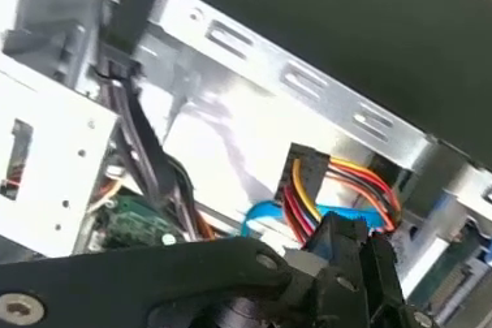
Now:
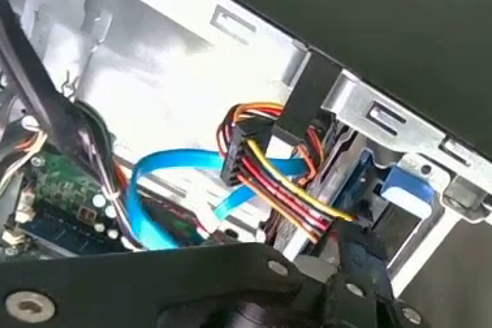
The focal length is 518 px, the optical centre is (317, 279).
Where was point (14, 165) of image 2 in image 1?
[90, 208]
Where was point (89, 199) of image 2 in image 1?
[158, 238]
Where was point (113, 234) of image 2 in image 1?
hidden
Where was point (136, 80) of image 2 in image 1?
[205, 124]
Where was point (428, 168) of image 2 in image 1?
out of view
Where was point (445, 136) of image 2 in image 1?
out of view
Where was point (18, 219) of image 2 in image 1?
hidden
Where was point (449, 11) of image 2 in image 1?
out of view
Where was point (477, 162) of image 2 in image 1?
out of view
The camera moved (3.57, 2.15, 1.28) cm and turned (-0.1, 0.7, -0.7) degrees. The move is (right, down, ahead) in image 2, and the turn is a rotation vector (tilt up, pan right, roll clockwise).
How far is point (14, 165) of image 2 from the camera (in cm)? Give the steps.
Same point in image 1: (90, 208)
Lens distortion: small
With the camera's turn undone = (90, 208) rotated by (0.1, -0.7, 0.7) degrees = (83, 204)
Shift in x = 83 - 14 = 69 px
Pixels from centre = 83 - 317 = -234 px
Depth = (focal length · move right - pixels from centre · move ahead) / shift = (518 · 3.57 - (-234) · 1.28) / 69 = (1849.26 - (-299.52)) / 69 = 2148.78 / 69 = 31.1 cm
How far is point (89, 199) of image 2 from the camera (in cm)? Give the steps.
Same point in image 1: (158, 238)
Lens distortion: small
With the camera's turn undone = (158, 238) rotated by (0.1, -0.7, 0.7) degrees = (152, 235)
Shift in x = 152 - 89 = 63 px
Pixels from centre = 152 - 317 = -165 px
Depth = (focal length · move right - pixels from centre · move ahead) / shift = (518 · 3.57 - (-165) · 1.28) / 63 = (1849.26 - (-211.2)) / 63 = 2060.46 / 63 = 32.7 cm
